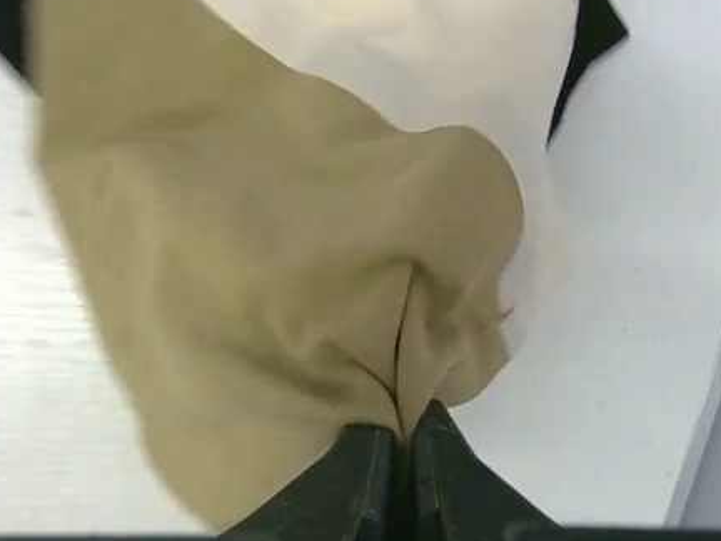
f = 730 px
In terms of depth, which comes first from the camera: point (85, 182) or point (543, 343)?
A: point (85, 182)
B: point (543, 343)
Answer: A
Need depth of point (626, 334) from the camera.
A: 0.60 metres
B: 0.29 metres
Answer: B
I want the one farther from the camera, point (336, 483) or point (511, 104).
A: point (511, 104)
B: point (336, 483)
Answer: A
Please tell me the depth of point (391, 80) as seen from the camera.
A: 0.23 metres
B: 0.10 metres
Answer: A
